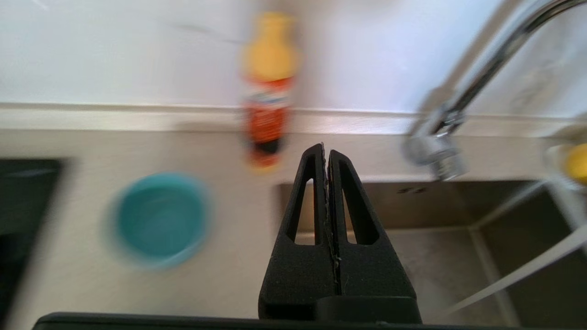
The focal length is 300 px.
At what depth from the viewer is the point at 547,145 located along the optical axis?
0.570m

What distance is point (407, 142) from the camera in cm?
52.3

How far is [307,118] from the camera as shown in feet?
1.639

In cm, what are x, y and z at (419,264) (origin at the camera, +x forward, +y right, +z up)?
(65.0, 26.4, -20.5)

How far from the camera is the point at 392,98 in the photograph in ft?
1.616

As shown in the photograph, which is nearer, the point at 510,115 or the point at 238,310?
the point at 238,310

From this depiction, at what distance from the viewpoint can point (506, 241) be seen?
2.165 feet

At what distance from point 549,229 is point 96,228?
75.8 centimetres

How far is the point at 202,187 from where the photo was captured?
1.424 feet

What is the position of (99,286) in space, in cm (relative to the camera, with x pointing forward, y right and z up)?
(34.3, -22.9, -13.5)

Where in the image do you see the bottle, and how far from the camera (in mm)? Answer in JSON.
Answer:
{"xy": [268, 87], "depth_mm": 341}

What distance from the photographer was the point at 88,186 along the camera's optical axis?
0.408m

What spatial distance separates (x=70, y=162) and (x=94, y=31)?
0.617 ft

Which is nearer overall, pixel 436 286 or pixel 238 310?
pixel 238 310

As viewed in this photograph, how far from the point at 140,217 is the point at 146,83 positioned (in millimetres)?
192

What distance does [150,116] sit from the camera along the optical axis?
1.516 feet

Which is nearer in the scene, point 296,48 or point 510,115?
point 296,48

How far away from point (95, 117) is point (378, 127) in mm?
454
